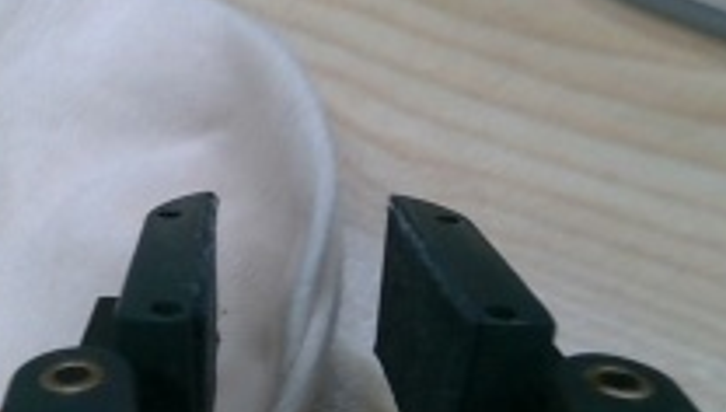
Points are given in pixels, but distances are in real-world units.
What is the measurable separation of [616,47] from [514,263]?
2.19 inches

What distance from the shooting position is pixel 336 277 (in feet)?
0.381

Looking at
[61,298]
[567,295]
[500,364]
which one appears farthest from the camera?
[567,295]

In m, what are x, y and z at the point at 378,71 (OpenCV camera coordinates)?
(0.002, -0.026, 0.153)

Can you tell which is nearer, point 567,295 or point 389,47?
point 567,295

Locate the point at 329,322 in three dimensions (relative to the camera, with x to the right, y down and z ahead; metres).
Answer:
(-0.005, 0.017, 0.111)

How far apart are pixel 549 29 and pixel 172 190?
8.6 centimetres

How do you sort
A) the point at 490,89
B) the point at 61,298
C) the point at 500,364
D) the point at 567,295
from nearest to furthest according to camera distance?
1. the point at 500,364
2. the point at 61,298
3. the point at 567,295
4. the point at 490,89

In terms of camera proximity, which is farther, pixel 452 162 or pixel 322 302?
pixel 452 162

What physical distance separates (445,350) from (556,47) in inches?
3.97

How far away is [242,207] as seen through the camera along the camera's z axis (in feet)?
0.398

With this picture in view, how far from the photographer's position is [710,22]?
16.3 cm

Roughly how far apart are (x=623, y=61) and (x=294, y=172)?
7.5 cm

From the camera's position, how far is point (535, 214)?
0.138m

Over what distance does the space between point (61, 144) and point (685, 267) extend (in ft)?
0.351

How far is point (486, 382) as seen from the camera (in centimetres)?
7.0

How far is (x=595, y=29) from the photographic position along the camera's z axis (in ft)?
0.534

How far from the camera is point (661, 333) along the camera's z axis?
0.419ft

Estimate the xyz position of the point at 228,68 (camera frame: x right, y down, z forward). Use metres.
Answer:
(-0.024, -0.025, 0.135)

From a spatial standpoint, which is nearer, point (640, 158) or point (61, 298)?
point (61, 298)

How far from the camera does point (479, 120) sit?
14.8 centimetres

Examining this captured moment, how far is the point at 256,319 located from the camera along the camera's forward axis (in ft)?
0.357
